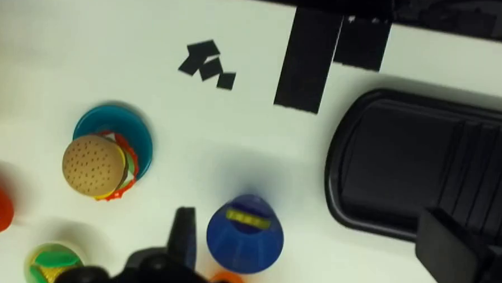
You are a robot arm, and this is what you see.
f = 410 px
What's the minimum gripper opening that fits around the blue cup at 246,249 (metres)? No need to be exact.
Approx. 0.08 metres

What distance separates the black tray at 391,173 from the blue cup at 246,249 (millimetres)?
Approx. 181 millimetres

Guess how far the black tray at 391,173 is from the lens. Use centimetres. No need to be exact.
Approx. 46 centimetres

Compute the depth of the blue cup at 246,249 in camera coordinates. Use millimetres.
Approx. 431 millimetres

